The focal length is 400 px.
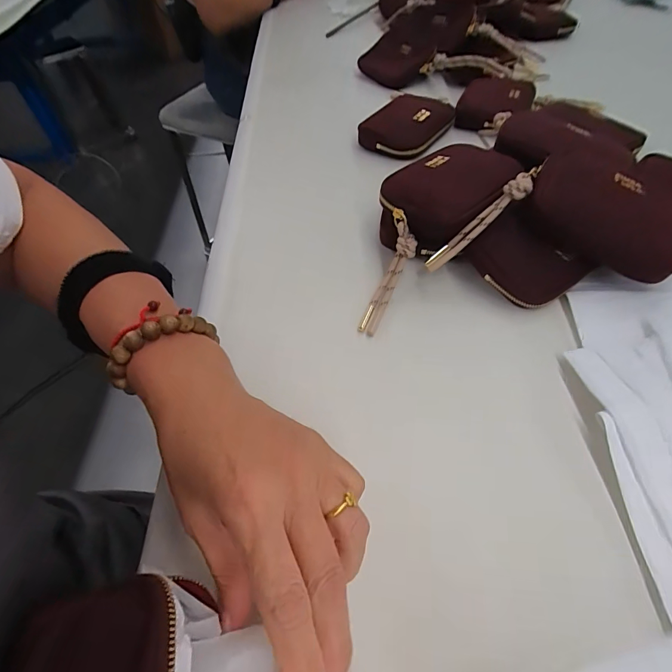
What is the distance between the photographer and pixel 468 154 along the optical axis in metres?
0.35

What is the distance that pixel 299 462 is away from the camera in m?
0.18

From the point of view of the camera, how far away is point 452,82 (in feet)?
1.81

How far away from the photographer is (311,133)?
72.6cm

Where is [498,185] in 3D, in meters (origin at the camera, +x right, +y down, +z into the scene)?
(0.127, -0.118, 0.308)

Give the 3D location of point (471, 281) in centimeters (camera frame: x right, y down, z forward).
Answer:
(10.9, -4.3, 31.8)

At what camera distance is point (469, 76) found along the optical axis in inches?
21.21

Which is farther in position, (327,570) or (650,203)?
(650,203)

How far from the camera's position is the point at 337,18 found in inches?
30.10

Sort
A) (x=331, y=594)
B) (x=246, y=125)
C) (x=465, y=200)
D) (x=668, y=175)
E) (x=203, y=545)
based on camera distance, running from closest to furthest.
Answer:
1. (x=331, y=594)
2. (x=203, y=545)
3. (x=465, y=200)
4. (x=668, y=175)
5. (x=246, y=125)

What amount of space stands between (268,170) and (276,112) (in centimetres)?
12.3

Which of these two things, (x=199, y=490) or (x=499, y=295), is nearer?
(x=199, y=490)

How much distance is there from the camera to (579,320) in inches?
11.10

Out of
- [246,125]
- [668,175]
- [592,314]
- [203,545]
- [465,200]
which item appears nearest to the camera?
[203,545]

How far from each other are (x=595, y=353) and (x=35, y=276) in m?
0.37

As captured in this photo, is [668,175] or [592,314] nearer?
[592,314]

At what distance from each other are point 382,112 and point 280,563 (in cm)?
48.7

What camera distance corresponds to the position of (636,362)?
253 mm

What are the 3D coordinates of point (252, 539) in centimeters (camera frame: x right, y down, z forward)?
(-3.3, 8.0, 15.5)

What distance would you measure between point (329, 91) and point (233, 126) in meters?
0.43

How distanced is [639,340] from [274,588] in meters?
0.27

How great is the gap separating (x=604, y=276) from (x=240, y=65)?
3.068 feet

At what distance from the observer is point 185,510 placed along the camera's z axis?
18.4cm
